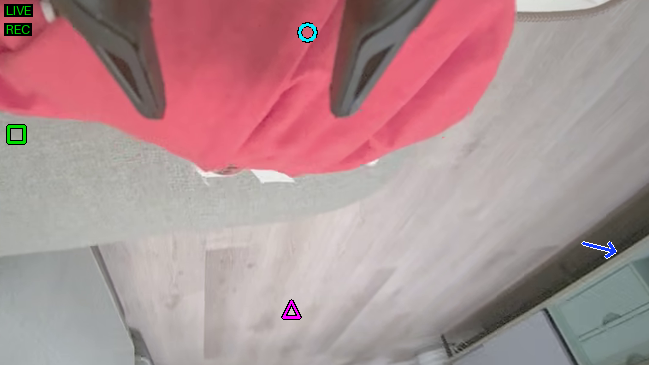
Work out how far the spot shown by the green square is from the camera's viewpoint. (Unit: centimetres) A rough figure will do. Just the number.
21
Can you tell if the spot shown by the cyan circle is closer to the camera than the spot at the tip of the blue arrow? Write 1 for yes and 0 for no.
1
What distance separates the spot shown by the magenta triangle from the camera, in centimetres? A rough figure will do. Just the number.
177
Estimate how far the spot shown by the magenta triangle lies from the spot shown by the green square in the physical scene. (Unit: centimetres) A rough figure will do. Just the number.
165
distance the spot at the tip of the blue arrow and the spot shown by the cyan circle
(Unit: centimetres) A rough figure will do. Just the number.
239
